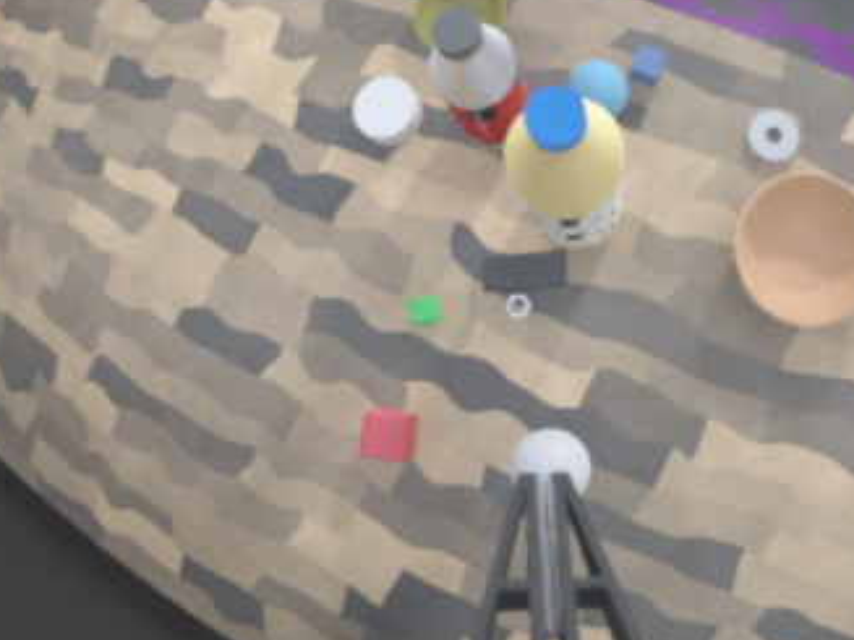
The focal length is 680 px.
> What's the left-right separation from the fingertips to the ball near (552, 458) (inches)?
From here, 1.0 in to the right.
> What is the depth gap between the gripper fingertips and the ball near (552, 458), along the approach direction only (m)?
That'd be 0.200 m.
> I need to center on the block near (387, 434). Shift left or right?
Left, judging by the image.
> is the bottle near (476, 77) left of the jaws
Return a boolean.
True
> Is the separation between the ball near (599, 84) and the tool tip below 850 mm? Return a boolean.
True
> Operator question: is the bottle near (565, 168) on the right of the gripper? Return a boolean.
True
